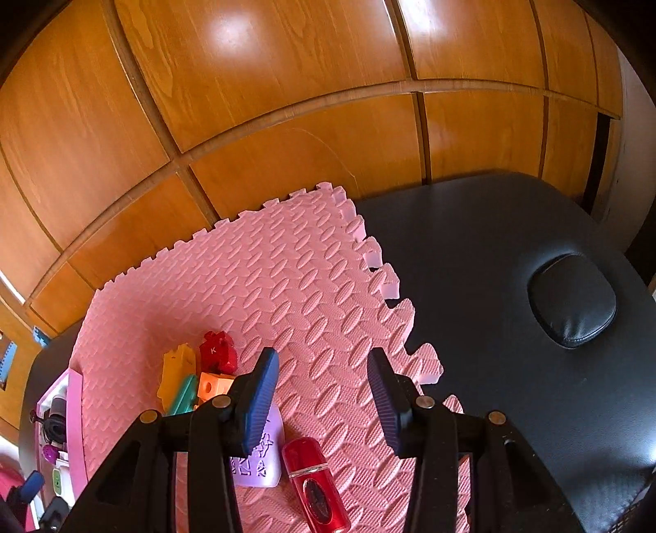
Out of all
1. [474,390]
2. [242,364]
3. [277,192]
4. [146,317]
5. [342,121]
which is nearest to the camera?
[474,390]

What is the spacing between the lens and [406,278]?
231mm

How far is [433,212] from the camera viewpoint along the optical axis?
30.2 centimetres

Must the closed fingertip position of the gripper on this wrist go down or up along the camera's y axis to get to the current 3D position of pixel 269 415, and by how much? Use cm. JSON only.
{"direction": "down", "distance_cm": 5.0}

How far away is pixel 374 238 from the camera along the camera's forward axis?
0.283 metres

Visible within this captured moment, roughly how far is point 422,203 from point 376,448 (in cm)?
30.7

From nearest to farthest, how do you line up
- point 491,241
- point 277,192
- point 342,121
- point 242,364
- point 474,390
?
point 474,390 < point 242,364 < point 491,241 < point 342,121 < point 277,192

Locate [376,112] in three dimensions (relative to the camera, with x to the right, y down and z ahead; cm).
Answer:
(8.1, -26.5, 31.2)

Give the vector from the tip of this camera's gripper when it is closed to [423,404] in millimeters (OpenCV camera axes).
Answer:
(33, 4, -55)

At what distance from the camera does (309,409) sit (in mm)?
170

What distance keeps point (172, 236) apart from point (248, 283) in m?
0.238

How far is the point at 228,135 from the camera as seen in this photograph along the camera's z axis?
0.986ft

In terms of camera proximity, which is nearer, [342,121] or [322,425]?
[322,425]

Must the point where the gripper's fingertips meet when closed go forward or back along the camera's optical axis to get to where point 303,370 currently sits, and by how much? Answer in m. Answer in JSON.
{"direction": "forward", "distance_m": 0.063}

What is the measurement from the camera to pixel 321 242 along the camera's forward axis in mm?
287

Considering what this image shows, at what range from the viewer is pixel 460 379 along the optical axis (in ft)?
0.511

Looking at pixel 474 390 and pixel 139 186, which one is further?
pixel 139 186

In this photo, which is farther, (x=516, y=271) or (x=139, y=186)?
(x=139, y=186)

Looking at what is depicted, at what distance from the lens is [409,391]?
0.271 feet

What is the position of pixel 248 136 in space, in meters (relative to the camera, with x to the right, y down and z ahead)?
(-0.108, -0.218, 0.309)

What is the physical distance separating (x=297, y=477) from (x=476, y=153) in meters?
0.546

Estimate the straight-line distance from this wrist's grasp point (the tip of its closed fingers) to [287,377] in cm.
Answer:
7.8

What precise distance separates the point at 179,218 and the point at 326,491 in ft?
1.414

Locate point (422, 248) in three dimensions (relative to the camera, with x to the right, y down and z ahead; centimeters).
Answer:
(10.8, -4.2, 25.8)

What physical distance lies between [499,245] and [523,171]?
37.8cm

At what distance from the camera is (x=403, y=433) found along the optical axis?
2.66 inches

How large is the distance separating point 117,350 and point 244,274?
0.229 m
